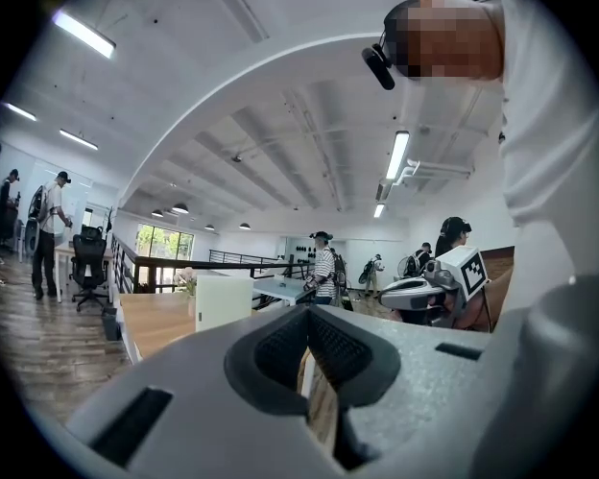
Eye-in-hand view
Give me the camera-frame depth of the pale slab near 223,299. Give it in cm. 55.4 centimetres
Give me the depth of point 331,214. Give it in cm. 645.9 centimetres
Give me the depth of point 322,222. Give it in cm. 650.7 centimetres
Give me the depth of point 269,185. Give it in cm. 542.4 centimetres
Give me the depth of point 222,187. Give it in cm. 514.2 centimetres
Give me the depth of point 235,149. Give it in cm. 329.5 centimetres
